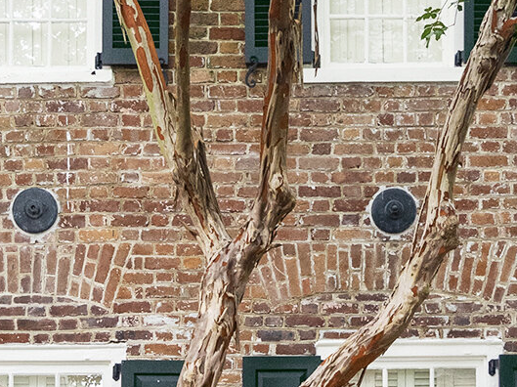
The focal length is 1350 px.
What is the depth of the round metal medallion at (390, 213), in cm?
794.9
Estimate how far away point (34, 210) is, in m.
7.96
